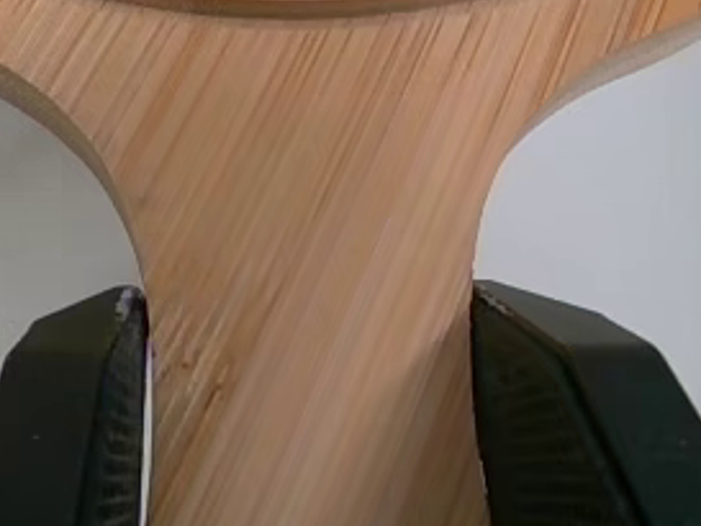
Calculate the distance from pixel (x=319, y=506) to pixel (x=137, y=106). [centimetres] Round it. About 4 cm.
does the camera sit more than 6 cm from pixel (x=450, y=85) Yes.
Estimate the distance between the camera and pixel (x=186, y=196). [centimetres] Round it. It's roughly 10 cm from the lens.
Tell me the distance between pixel (x=324, y=168) and pixel (x=530, y=493). [centimetres] Round it. They're about 4 cm apart.
Tell me which of pixel (x=530, y=493) and pixel (x=229, y=98) sits nearer to the lens. It's pixel (x=530, y=493).
Depth of pixel (x=137, y=106) from the viewer? [centimetres] Round it. Its depth is about 10 cm.
